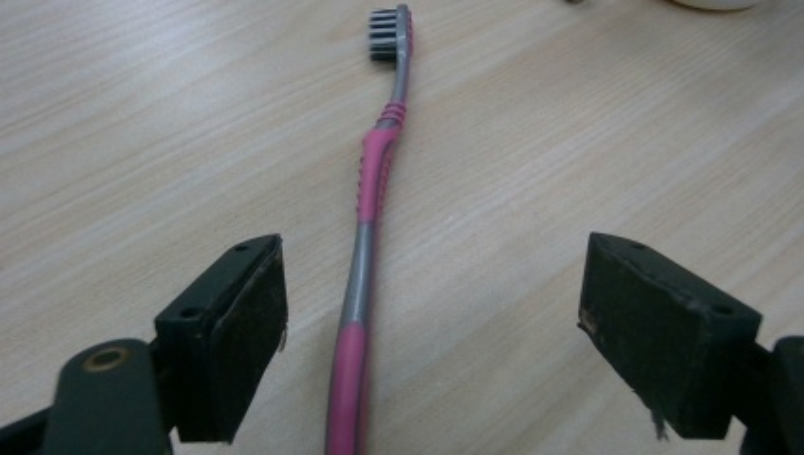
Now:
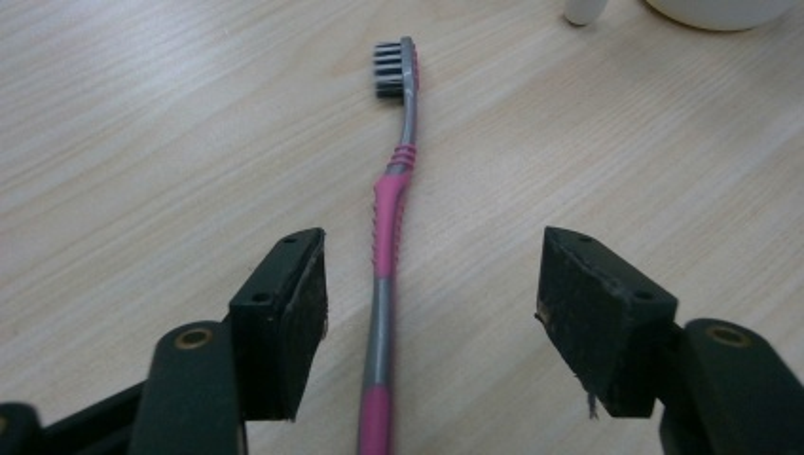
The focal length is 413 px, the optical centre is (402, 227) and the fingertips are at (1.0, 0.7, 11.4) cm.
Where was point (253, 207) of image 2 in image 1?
[243, 159]
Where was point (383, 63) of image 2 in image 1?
[379, 27]
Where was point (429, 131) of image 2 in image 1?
[421, 94]
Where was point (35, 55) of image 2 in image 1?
[39, 14]
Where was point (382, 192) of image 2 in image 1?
[369, 144]
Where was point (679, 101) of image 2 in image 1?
[671, 74]
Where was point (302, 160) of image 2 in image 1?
[294, 117]
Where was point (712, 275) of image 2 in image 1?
[696, 237]
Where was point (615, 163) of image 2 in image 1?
[604, 130]
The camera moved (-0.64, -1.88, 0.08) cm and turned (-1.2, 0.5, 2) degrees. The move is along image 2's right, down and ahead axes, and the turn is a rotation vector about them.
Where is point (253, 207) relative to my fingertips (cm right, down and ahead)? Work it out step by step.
In image 1: (243, 159)
Lens distortion: small
With the camera's turn undone = (243, 159) rotated by (1.2, -0.5, -2) degrees = (236, 156)
Parallax in y = 156 - 207 = -51 px
Pixels from centre = 156 - 227 = -71 px
Depth = (focal length × move down - pixels from centre × move ahead) / parallax = (413 × (-1.88) - (-71) × 0.08) / (-51) = (-776.44 - (-5.68)) / (-51) = -770.76 / (-51) = 15.1 cm
Right of the camera = (x - centre x) × depth / focal length = (253 - 402) × 15.1 / 413 = -5.4 cm
Down from the camera = (y - centre y) × depth / focal length = (207 - 227) × 15.1 / 413 = -0.7 cm
From the fingertips = (right, down, depth) - fingertips = (-5.4, -0.7, 15.1) - (1.0, 0.7, 11.4) = (-6.4, -1.4, 3.7) cm
Between the fingers? no
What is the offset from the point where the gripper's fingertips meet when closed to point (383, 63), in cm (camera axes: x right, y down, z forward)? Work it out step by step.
In image 1: (379, 27)
Lens distortion: small
With the camera's turn undone = (379, 27) rotated by (1.2, -0.5, -2) degrees = (368, 17)
Parallax in y = 17 - 63 = -46 px
Pixels from centre = 17 - 227 = -210 px
Depth = (focal length × move down - pixels from centre × move ahead) / parallax = (413 × (-1.88) - (-210) × 0.08) / (-46) = (-776.44 - (-16.8)) / (-46) = -759.64 / (-46) = 16.5 cm
Right of the camera = (x - centre x) × depth / focal length = (383 - 402) × 16.5 / 413 = -0.8 cm
Down from the camera = (y - centre y) × depth / focal length = (63 - 227) × 16.5 / 413 = -6.6 cm
From the fingertips = (right, down, depth) - fingertips = (-0.8, -6.6, 16.5) - (1.0, 0.7, 11.4) = (-1.8, -7.3, 5.1) cm
Between the fingers? no
